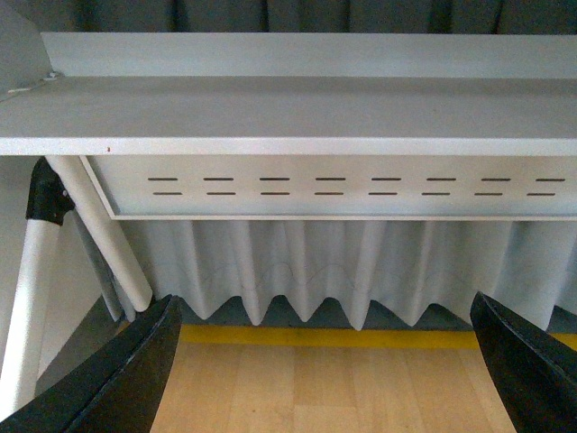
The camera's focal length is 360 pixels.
* **measured depth of the surface at (355, 367):** 0.748 m
* **the surface at (134, 248) vs the surface at (554, 198) farther:** The surface at (134, 248)
* **estimated depth of the surface at (160, 317):** 0.087 m
* **the surface at (205, 294) to the surface at (160, 317) straight line:** 0.691 m
* **d(the surface at (105, 407), the surface at (134, 248)):** 0.700 m
* **true distance the surface at (176, 309) to the surface at (554, 198):** 0.671 m
* **closest between the surface at (105, 407) and the surface at (176, 309):** The surface at (105, 407)
